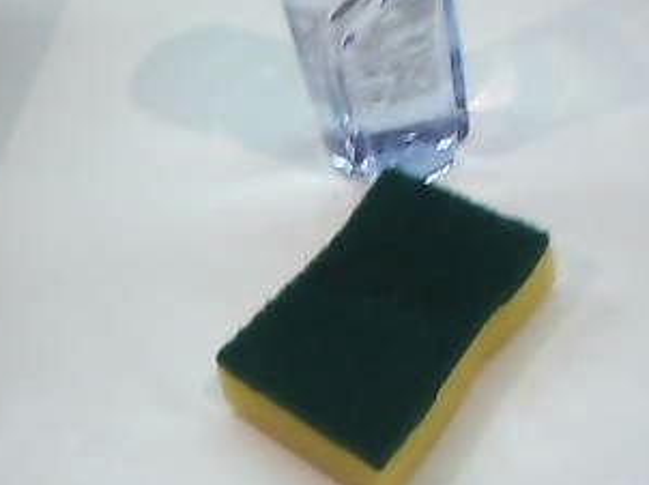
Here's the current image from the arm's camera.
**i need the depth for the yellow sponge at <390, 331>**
0.322 metres

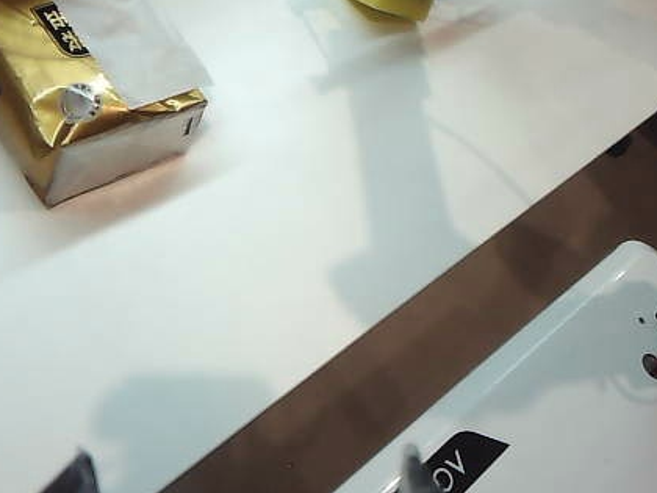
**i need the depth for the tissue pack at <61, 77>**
0.379 metres

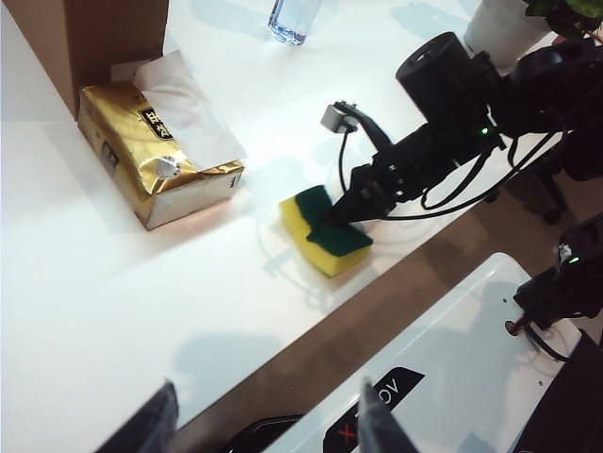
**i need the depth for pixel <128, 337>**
0.358 metres

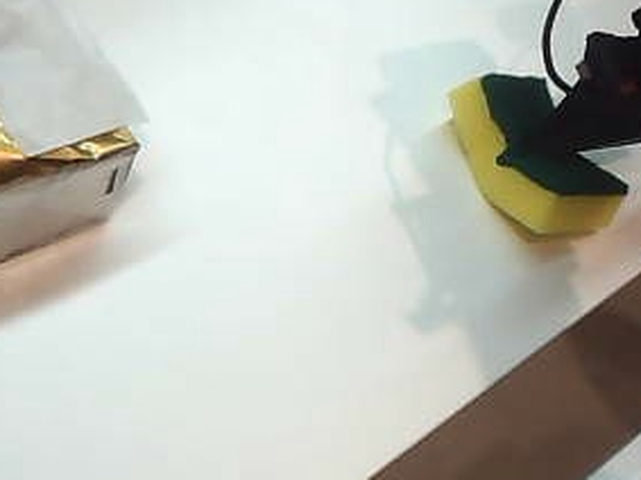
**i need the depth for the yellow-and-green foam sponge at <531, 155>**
0.570 metres

